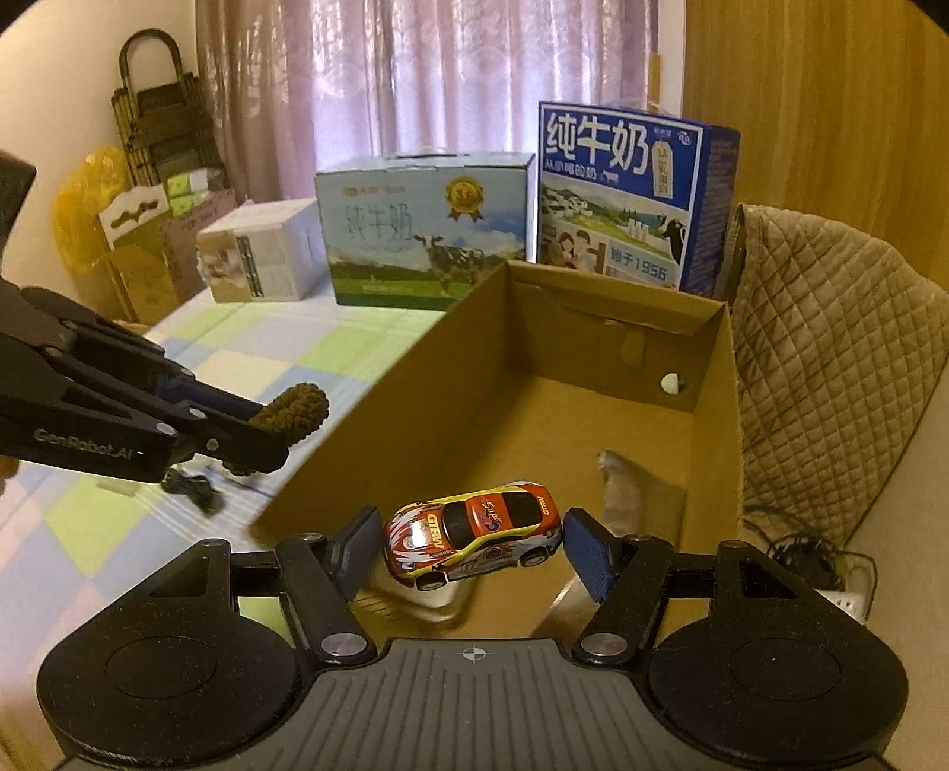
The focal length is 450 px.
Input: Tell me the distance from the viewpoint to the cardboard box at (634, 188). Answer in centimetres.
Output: 40.2 cm
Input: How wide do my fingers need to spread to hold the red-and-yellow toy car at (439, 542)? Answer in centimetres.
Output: 2.5 cm
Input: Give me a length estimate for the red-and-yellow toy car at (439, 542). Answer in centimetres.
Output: 5.5 cm
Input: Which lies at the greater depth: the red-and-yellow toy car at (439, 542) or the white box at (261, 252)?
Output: the white box
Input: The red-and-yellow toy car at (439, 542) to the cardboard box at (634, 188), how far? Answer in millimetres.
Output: 425 mm
